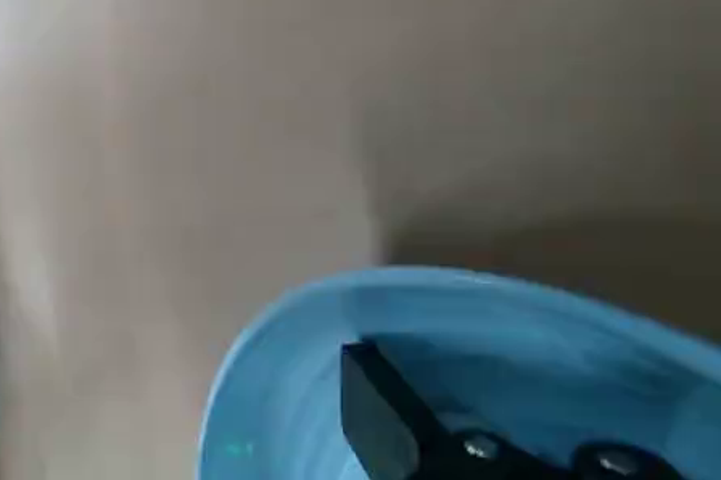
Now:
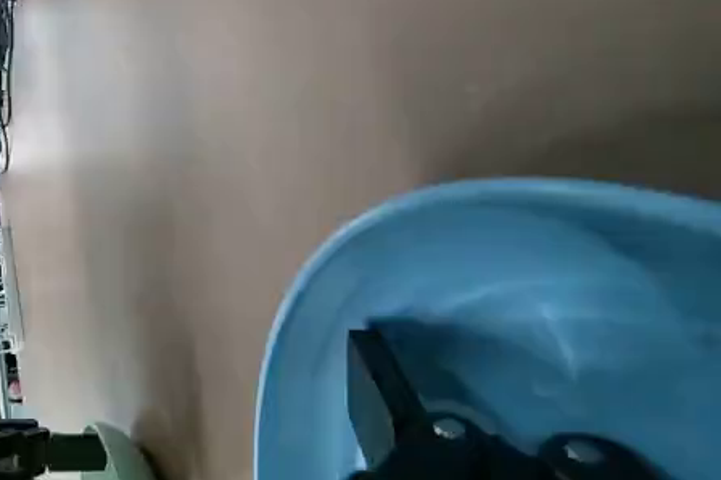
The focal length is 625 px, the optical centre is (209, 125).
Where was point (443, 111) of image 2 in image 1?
[47, 109]
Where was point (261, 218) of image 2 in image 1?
[6, 141]
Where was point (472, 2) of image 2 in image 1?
[52, 71]
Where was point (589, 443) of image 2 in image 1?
on the gripper
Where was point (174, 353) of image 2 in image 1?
out of view
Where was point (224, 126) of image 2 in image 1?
out of view
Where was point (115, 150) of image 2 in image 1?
out of view
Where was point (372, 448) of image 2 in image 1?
on the gripper
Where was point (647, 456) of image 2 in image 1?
on the gripper
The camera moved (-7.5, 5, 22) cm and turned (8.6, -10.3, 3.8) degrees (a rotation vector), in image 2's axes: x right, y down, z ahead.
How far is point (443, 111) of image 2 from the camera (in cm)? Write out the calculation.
In image 1: (47, 109)
Lens distortion: small
Corrected for the turn = (47, 109) rotated by (-8.6, 10.3, -3.8) degrees = (164, 209)
Disparity in x = 164 - 443 = -279 px
Pixels from centre = 164 - 209 = -45 px
Depth = (focal length * move right - pixels from centre * move ahead) / disparity = (625 * (-7.5) - (-45) * 22) / (-279) = (-4687.5 - (-990)) / (-279) = -3697.5 / (-279) = 13.3 cm
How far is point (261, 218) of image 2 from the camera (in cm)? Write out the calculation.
In image 1: (6, 141)
Lens distortion: small
Corrected for the turn = (6, 141) rotated by (-8.6, 10.3, -3.8) degrees = (127, 243)
Disparity in x = 127 - 261 = -134 px
Pixels from centre = 127 - 209 = -82 px
Depth = (focal length * move right - pixels from centre * move ahead) / disparity = (625 * (-7.5) - (-82) * 22) / (-134) = (-4687.5 - (-1804)) / (-134) = -2883.5 / (-134) = 21.5 cm
